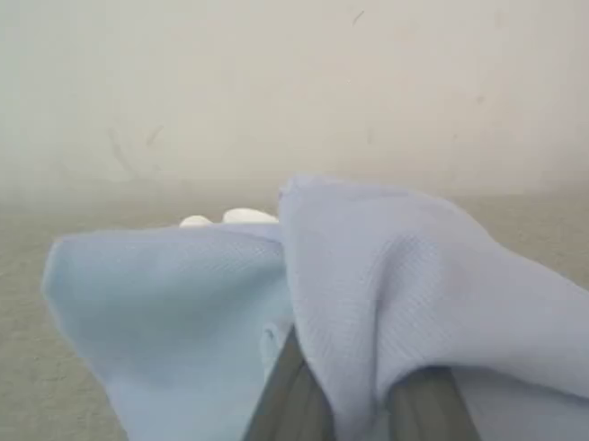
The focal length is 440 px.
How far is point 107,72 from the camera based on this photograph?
43.9cm

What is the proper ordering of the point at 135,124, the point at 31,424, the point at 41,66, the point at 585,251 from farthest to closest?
the point at 135,124 > the point at 41,66 > the point at 585,251 > the point at 31,424

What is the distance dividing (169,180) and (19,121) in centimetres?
14.6

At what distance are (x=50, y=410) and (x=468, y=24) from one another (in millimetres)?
450

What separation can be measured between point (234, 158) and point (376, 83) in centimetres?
17.8

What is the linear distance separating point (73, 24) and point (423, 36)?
31.7 cm

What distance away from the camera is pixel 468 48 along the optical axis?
1.444 feet

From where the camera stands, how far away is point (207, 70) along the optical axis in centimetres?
44.3

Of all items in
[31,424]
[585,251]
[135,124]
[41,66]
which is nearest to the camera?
[31,424]

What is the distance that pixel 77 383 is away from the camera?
0.260m

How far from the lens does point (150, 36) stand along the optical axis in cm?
41.7

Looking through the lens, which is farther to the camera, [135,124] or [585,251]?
[135,124]

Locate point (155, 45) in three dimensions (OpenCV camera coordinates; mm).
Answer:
(-125, -159, 423)

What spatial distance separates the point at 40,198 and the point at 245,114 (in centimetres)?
24.5

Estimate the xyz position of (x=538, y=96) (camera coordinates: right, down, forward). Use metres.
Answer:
(0.287, -0.147, 0.486)

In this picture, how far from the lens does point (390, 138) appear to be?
0.513 metres

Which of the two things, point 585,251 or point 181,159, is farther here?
point 181,159

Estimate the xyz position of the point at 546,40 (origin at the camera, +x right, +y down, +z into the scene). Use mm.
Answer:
(270, -196, 437)

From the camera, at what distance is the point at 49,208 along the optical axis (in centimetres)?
54.4

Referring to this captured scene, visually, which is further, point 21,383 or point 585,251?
point 585,251

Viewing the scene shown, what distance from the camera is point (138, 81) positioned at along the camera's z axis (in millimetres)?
447

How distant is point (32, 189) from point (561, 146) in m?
0.631

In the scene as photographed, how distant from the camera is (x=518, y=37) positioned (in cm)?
43.3
